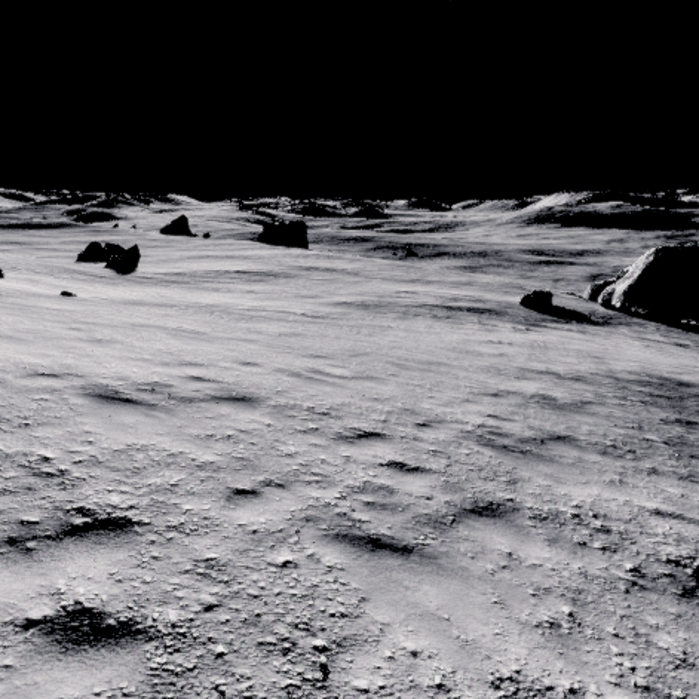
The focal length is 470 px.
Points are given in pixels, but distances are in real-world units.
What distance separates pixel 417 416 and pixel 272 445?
3.45m

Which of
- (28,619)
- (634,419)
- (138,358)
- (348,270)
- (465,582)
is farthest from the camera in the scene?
(348,270)

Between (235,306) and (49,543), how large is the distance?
66.5ft

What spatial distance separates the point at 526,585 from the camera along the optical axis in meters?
4.18

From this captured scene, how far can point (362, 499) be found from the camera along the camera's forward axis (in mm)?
5075

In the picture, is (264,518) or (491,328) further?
(491,328)

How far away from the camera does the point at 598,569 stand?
15.3ft

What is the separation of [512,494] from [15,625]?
17.4 ft

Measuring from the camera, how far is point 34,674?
7.53 feet

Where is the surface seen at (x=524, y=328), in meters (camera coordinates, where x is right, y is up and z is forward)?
(9.03, 0.97, 25.31)

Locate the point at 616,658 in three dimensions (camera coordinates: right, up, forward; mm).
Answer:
(2018, -2348, 3545)

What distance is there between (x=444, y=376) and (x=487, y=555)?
8.47 metres

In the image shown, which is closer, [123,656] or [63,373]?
[123,656]

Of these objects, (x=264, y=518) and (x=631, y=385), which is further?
(x=631, y=385)

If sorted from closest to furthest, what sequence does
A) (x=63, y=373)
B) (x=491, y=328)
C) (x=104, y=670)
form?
1. (x=104, y=670)
2. (x=63, y=373)
3. (x=491, y=328)

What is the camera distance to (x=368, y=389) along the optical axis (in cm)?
993

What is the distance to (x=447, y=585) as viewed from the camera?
3.89 metres

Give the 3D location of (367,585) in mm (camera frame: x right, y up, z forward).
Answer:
(138, -1879, 3648)

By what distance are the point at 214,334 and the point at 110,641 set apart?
11.0 m

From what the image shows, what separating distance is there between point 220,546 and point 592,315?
121ft

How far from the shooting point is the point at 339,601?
3.39 meters

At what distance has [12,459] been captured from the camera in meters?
4.24

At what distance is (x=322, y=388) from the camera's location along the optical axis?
9.32m
